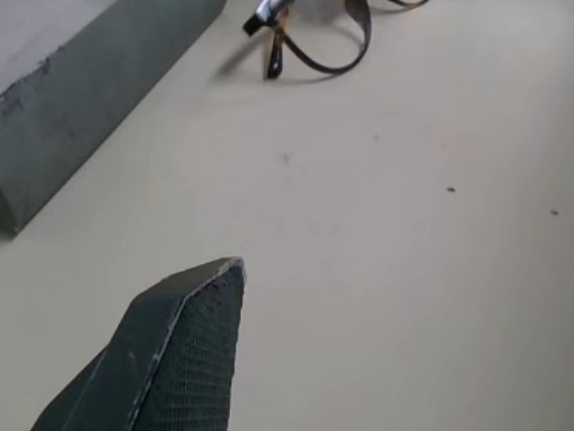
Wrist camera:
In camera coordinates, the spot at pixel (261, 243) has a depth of 19.9 centimeters.
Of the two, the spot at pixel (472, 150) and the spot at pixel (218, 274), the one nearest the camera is the spot at pixel (218, 274).
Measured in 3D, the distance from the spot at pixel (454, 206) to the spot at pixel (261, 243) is 6.6 centimeters.
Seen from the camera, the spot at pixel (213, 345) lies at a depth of 8.9 centimeters.
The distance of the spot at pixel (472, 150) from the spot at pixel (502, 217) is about 3.4 centimeters.
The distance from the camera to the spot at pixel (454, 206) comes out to 20.5 centimeters.
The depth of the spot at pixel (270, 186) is 21.7 centimeters.
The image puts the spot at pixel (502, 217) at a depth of 20.0 centimeters.
